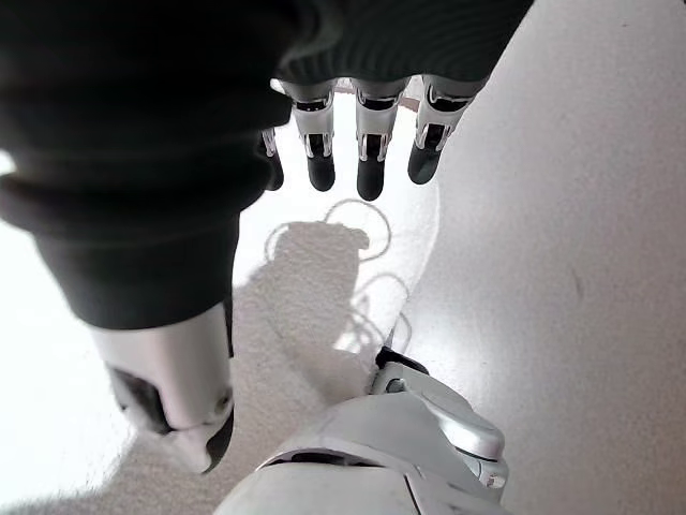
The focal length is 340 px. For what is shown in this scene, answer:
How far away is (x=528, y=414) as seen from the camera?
1.801 ft

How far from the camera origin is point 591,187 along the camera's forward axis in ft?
1.862

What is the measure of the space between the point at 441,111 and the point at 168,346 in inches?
4.69

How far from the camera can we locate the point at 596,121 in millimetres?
575

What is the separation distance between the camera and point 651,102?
1.903ft

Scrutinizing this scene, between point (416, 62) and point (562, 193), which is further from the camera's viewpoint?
point (562, 193)

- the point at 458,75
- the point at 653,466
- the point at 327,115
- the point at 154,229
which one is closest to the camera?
the point at 154,229

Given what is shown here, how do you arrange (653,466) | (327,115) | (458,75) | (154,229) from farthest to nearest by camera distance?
(653,466) > (327,115) > (458,75) > (154,229)

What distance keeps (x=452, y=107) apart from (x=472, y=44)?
0.059m

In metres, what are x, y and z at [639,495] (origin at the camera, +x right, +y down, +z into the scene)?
(0.502, 0.355, 0.532)

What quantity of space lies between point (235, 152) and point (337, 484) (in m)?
0.092

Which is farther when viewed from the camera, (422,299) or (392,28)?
(422,299)

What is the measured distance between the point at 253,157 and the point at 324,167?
0.137 m

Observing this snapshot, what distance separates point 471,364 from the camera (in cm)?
56.1

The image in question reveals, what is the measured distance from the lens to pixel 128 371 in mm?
70

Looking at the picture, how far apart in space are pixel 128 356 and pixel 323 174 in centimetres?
15.2

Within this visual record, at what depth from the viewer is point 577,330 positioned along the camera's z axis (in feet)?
1.826

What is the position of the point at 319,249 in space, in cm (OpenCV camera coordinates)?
(-0.7, -2.5, 34.0)

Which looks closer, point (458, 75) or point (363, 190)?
point (458, 75)

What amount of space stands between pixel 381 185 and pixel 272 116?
14.7cm

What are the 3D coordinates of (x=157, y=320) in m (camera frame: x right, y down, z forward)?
(-0.032, 0.009, 0.064)

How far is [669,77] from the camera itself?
58.5 cm

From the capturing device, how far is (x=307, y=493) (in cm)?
9.3
